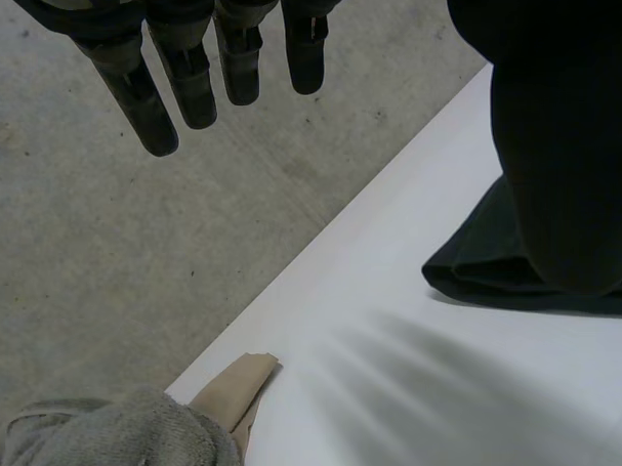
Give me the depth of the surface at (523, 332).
Approx. 21.7 cm.
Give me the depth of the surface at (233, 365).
Approx. 39.9 cm.
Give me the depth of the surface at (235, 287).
Approx. 65.0 cm.
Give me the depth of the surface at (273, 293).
Approx. 60.6 cm.
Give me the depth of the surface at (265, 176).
Approx. 66.1 cm.
